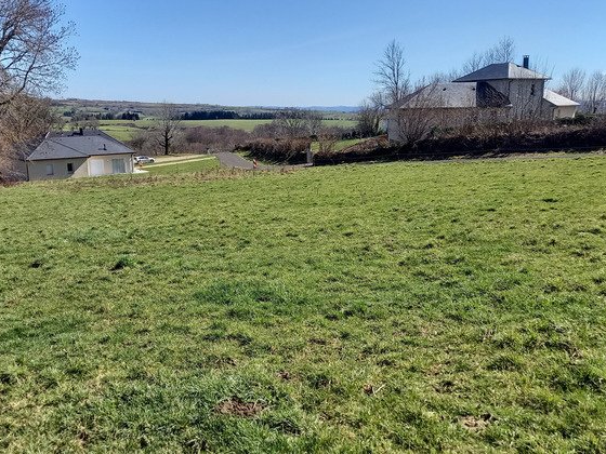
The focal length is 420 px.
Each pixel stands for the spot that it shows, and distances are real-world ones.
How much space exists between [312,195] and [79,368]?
10.8m

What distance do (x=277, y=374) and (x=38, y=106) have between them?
35.8 metres

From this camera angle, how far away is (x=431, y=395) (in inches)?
130

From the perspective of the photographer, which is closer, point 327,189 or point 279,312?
point 279,312

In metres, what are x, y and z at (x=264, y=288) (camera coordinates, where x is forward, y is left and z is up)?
(5.89, 0.55, -0.86)

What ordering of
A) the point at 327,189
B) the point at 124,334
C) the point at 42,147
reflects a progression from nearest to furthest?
the point at 124,334, the point at 327,189, the point at 42,147

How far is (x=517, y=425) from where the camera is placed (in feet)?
9.45

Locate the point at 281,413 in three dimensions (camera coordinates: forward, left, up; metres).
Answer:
(3.13, 0.16, -1.39)

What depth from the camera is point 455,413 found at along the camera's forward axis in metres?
3.06

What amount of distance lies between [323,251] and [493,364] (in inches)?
166

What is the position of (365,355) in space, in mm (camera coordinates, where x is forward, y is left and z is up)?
(4031, -585, -1217)

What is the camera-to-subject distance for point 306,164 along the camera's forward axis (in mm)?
30767

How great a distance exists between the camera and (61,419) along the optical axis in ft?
10.2

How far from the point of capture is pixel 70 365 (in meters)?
3.94

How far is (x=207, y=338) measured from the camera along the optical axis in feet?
14.8

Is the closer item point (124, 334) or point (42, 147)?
point (124, 334)

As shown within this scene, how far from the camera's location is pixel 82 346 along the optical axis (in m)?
4.38

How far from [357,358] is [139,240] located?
6.51m

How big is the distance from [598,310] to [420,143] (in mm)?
24656

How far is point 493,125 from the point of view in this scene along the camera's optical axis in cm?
2708

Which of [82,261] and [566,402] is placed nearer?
[566,402]

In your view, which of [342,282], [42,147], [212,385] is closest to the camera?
[212,385]

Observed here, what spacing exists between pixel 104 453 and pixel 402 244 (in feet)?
19.4
